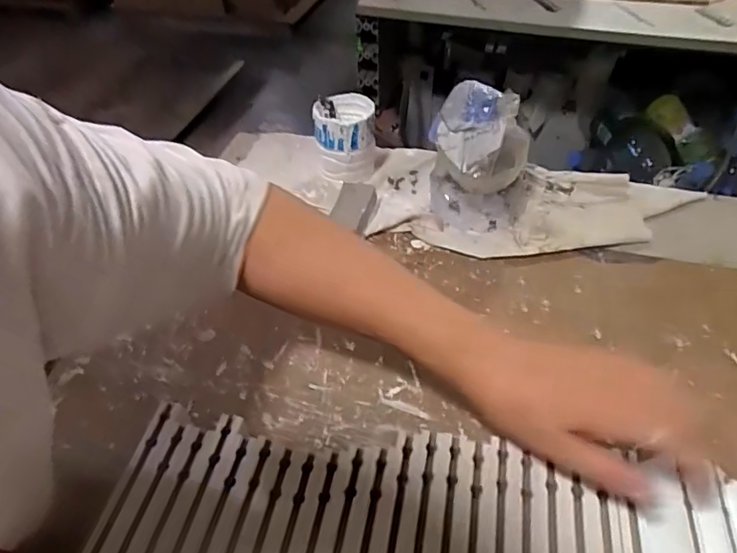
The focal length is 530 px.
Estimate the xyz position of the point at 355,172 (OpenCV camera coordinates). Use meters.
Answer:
(-0.015, -0.117, 0.599)

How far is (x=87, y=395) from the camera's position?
1.413 feet

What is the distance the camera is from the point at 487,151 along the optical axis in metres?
0.513

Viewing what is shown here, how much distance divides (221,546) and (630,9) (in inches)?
47.07

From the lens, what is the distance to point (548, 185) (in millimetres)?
606

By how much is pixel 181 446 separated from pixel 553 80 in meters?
1.417

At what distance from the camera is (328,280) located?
35.4 cm

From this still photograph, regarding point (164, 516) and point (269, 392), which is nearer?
point (164, 516)

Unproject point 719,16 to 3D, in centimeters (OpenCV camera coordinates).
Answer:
(66.1, -49.0, 100.0)

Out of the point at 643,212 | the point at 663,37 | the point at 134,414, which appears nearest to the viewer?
the point at 134,414

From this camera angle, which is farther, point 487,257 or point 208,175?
point 487,257

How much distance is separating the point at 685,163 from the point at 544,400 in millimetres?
1090

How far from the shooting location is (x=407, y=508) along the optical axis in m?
0.326

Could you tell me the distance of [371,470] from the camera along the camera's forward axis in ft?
1.127

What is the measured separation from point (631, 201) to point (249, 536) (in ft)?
1.649

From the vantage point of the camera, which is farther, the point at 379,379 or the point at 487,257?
the point at 487,257

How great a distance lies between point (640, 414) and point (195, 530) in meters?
0.268

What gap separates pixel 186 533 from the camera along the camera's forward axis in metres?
0.322

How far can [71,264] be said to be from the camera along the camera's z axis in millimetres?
229

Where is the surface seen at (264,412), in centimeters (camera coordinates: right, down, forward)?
(-8.2, 10.7, 41.7)

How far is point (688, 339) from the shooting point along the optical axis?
1.492 feet

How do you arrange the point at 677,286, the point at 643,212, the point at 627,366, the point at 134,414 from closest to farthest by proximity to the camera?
the point at 627,366
the point at 134,414
the point at 677,286
the point at 643,212

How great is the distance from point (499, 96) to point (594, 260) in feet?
0.609
